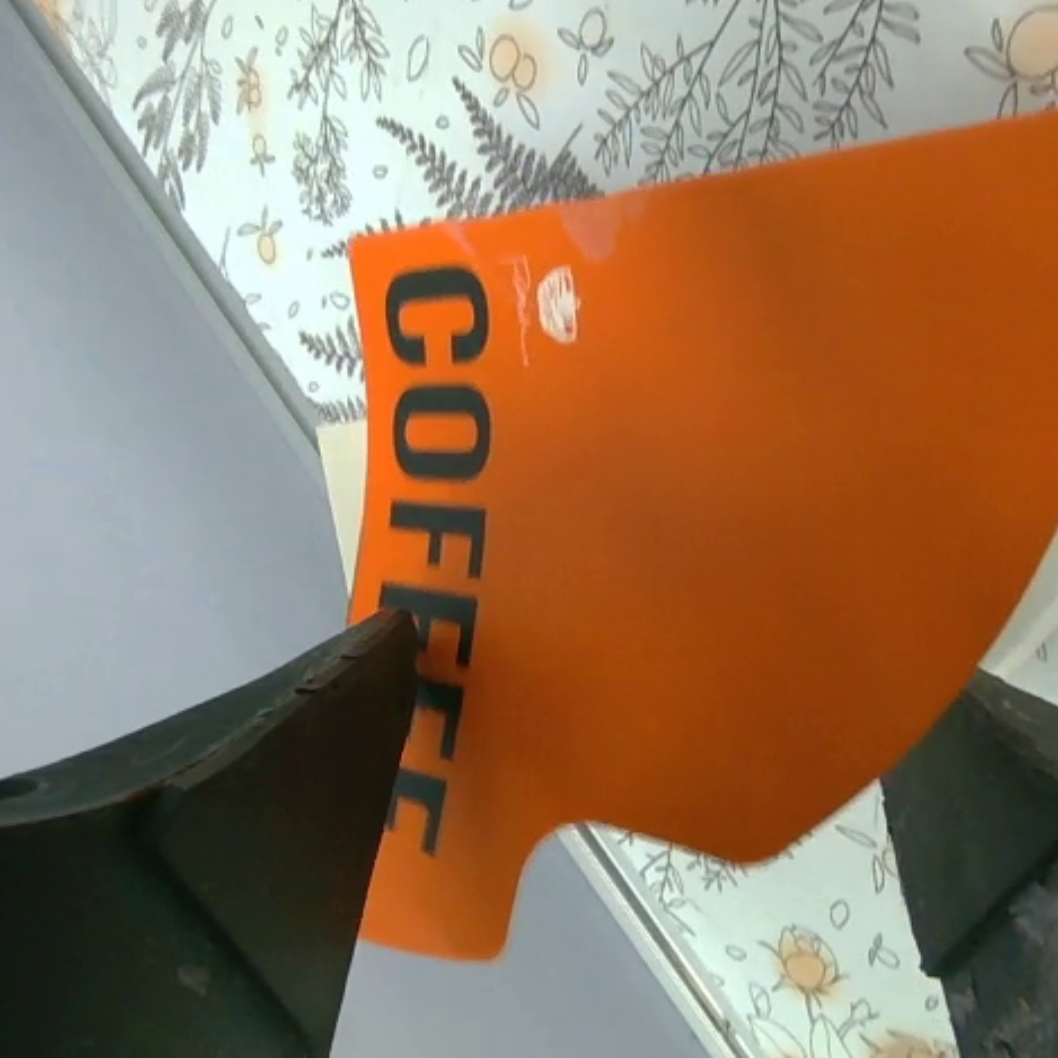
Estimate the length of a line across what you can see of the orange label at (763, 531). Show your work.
Real size ≈ 8.5 cm
Edge pixels: (699, 180), (817, 819)
Apparent size = √((817 − 699)² + (819 − 180)²) = 650 px
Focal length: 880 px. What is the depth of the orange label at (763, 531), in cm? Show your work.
Distance = focal length × real size ÷ apparent size = 880 × 8.5 ÷ 650 = 11.5 cm
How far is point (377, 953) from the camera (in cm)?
27.7
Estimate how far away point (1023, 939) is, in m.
0.086
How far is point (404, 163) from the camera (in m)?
0.214
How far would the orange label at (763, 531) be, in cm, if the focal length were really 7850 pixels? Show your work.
Distance = focal length × real size ÷ apparent size = 7850 × 8.5 ÷ 650 = 102.7 cm
